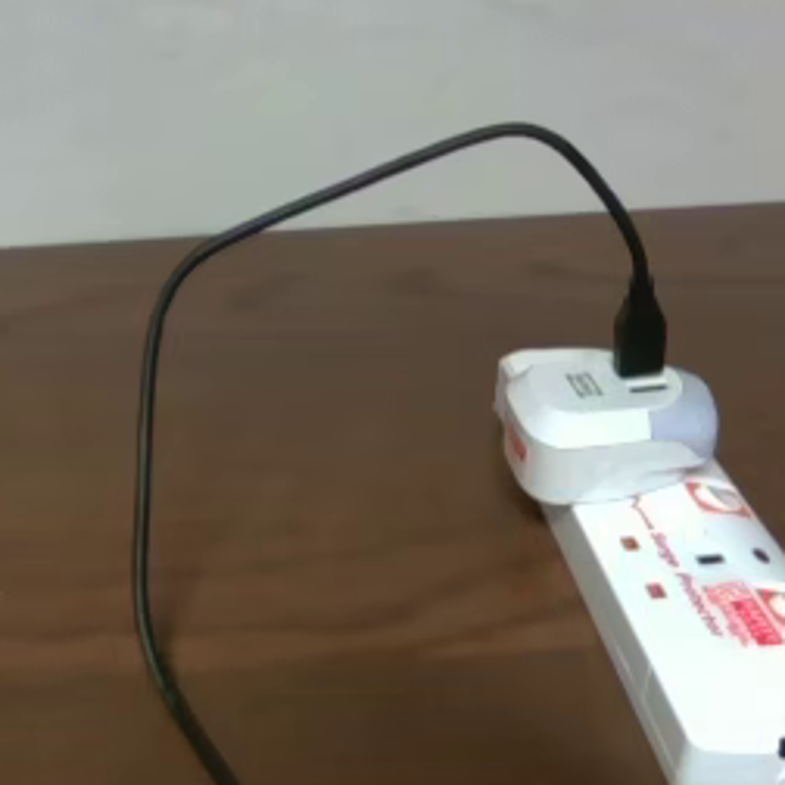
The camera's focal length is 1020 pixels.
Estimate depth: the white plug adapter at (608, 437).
34.2 cm.
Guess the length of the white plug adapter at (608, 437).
7.3 cm.
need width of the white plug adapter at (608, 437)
5.1 cm.
